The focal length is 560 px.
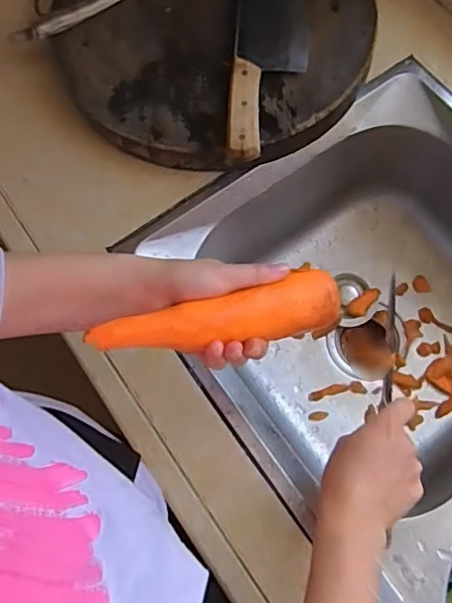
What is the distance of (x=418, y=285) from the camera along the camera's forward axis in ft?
2.510

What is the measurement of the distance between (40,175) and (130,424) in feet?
0.984

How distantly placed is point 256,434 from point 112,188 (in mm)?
310

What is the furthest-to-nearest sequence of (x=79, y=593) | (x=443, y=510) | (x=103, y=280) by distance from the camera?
(x=443, y=510)
(x=103, y=280)
(x=79, y=593)

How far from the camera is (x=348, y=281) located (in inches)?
30.29

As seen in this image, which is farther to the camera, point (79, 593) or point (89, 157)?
point (89, 157)

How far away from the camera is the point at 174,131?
23.11 inches

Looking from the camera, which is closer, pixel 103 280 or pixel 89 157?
pixel 103 280

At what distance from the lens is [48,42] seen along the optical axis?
2.116 feet

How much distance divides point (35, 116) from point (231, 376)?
14.69 inches

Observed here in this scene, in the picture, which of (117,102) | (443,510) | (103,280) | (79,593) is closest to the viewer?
(79,593)

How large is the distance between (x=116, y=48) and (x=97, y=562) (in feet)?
1.731

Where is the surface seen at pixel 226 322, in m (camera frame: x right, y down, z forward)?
(0.002, 0.012, 0.398)

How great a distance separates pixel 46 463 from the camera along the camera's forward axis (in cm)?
38.7

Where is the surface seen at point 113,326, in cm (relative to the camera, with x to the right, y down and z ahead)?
(-7.3, 1.4, 38.7)

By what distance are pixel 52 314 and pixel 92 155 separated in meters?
0.283

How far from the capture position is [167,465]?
52.9 centimetres

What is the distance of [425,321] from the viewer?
29.59 inches

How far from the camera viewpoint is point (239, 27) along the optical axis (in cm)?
61.8

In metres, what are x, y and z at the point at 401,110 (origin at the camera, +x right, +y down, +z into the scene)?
(0.213, -0.231, 0.637)

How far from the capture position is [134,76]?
0.615 m

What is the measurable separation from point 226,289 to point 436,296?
45.4cm
